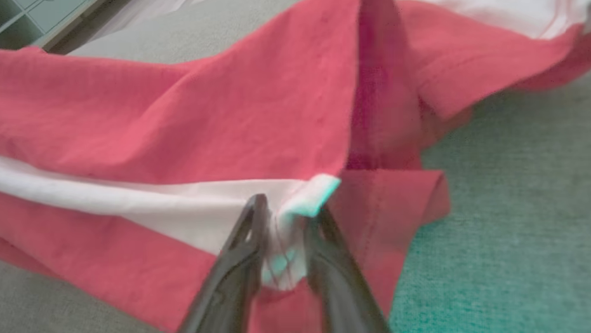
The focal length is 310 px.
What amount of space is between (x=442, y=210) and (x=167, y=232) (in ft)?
0.326

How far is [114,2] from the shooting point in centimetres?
255.3

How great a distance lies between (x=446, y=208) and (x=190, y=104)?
101 mm

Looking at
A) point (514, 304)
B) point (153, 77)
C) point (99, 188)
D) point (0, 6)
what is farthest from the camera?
point (0, 6)

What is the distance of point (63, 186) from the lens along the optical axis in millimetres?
117

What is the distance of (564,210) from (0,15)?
8.194ft

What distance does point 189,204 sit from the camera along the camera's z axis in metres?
0.113

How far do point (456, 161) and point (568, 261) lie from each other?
0.147 feet

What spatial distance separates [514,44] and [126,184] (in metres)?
0.146

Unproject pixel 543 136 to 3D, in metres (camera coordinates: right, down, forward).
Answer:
(0.088, -0.011, 0.112)

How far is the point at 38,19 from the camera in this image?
176.8 centimetres

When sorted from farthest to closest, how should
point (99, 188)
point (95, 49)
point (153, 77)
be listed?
point (95, 49) > point (153, 77) > point (99, 188)

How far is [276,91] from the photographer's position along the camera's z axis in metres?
0.115

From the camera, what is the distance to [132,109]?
5.42 inches

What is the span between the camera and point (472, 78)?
0.099 meters

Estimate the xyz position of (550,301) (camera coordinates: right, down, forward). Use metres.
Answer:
(0.071, 0.037, 0.086)

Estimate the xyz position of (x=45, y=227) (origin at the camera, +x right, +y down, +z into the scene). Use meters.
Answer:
(-0.103, 0.025, 0.122)

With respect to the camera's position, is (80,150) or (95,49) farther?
(95,49)

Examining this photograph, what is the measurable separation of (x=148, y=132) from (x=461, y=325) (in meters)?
0.126

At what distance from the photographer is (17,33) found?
1.700 metres

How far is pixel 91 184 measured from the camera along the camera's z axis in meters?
0.120

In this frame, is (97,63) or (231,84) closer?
(231,84)

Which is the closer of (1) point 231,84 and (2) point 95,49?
(1) point 231,84
